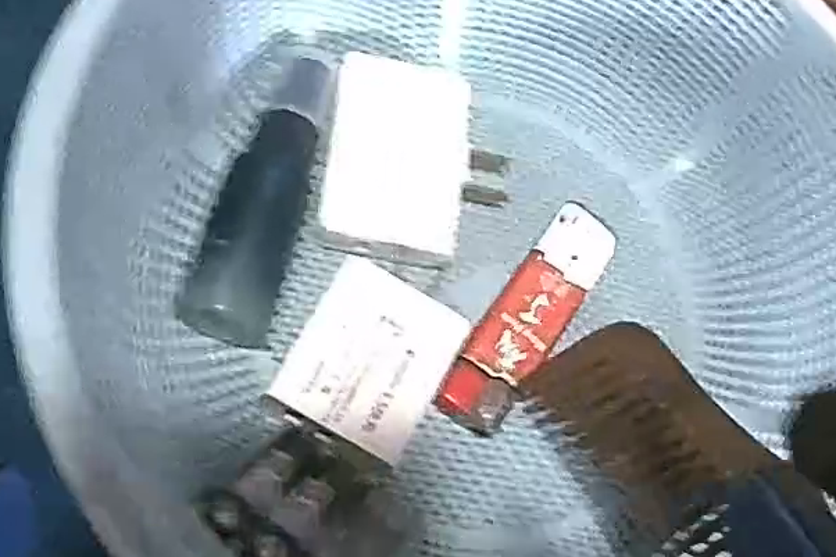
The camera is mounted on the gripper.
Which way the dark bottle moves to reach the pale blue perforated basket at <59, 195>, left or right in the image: left.
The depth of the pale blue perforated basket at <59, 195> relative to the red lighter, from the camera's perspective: closer.
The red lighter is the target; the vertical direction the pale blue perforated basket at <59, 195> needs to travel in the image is down.
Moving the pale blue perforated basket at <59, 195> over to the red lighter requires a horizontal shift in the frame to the right.
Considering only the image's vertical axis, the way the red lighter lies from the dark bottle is down.
